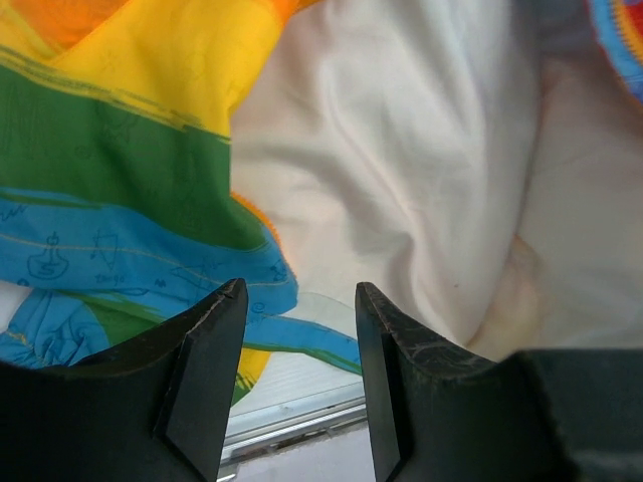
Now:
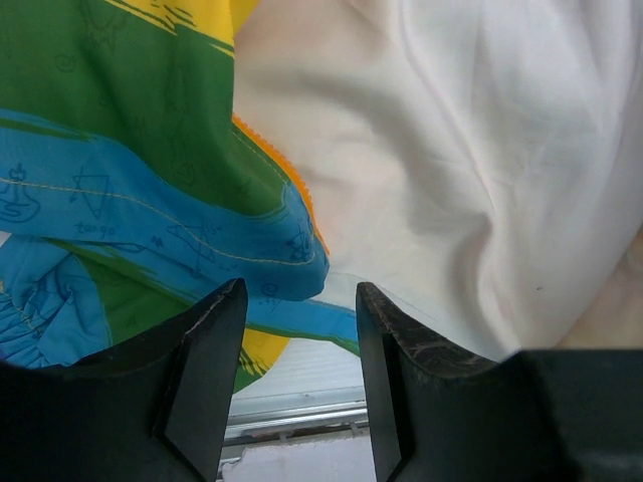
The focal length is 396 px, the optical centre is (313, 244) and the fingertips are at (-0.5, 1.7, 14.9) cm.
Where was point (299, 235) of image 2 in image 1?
[279, 261]
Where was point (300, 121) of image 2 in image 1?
[265, 179]
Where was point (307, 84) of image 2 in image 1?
[268, 153]
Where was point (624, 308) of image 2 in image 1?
[517, 293]
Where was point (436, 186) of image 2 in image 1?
[370, 216]
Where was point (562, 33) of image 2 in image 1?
[437, 106]
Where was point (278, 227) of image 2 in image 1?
[265, 256]
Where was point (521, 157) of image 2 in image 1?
[426, 189]
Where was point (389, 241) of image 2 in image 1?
[340, 263]
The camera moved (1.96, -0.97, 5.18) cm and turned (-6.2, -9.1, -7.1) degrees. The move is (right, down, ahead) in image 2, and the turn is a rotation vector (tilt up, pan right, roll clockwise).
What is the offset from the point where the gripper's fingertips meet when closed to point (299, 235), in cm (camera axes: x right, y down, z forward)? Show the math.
In image 1: (279, 261)
Lens distortion: small
With the camera's turn undone = (279, 261) rotated by (6.2, 9.1, 7.1) degrees = (343, 218)
Parallax in x = 343 - 299 = 44 px
Pixels from centre = 343 - 313 = 30 px
Depth = (focal length × move right - pixels from centre × move ahead) / parallax = (396 × 1.96 - 30 × 5.18) / 44 = (776.16 - 155.4) / 44 = 620.76 / 44 = 14.1 cm
Right of the camera = (x - centre x) × depth / focal length = (299 - 313) × 14.1 / 396 = -0.5 cm
Down from the camera = (y - centre y) × depth / focal length = (235 - 244) × 14.1 / 396 = -0.3 cm
From the fingertips = (right, down, depth) - fingertips = (-0.5, -0.3, 14.1) - (-0.5, 1.7, 14.9) = (0.0, -2.0, -0.8) cm
Between the fingers? no
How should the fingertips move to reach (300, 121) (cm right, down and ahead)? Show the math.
In image 1: (265, 179)
Lens distortion: small
With the camera's turn undone = (265, 179) rotated by (6.2, 9.1, 7.1) degrees = (339, 133)
Parallax in x = 339 - 300 = 39 px
Pixels from centre = 339 - 313 = 26 px
Depth = (focal length × move right - pixels from centre × move ahead) / parallax = (396 × 1.96 - 26 × 5.18) / 39 = (776.16 - 134.68) / 39 = 641.48 / 39 = 16.4 cm
Right of the camera = (x - centre x) × depth / focal length = (300 - 313) × 16.4 / 396 = -0.5 cm
Down from the camera = (y - centre y) × depth / focal length = (121 - 244) × 16.4 / 396 = -5.1 cm
From the fingertips = (right, down, depth) - fingertips = (-0.5, -5.1, 16.4) - (-0.5, 1.7, 14.9) = (0.0, -6.8, 1.5) cm
Between the fingers? no
